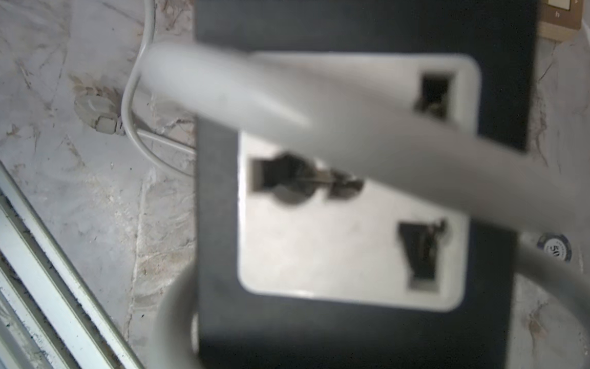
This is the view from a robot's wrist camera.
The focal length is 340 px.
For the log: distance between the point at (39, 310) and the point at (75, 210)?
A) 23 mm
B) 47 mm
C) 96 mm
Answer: C)
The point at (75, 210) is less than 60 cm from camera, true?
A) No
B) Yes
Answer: B)
